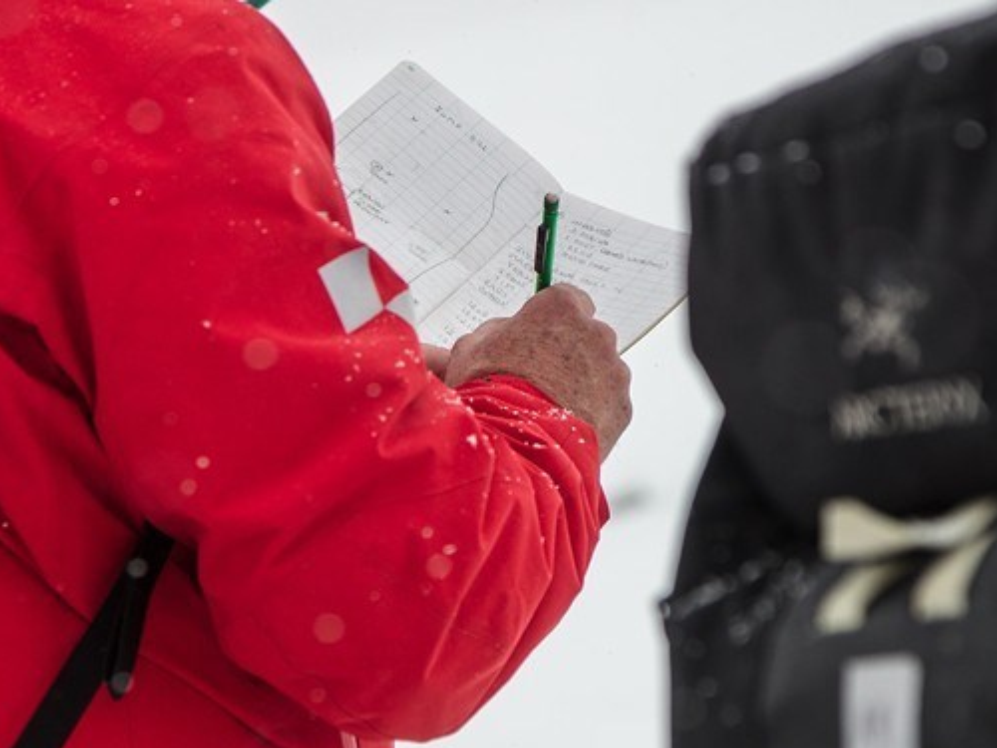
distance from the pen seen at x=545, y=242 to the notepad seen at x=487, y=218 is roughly 0.05 m
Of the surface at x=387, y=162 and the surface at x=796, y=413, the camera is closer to the surface at x=796, y=413.
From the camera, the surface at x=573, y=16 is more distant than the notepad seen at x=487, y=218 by 0.43 m.
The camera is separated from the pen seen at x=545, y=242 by 1.48 m.
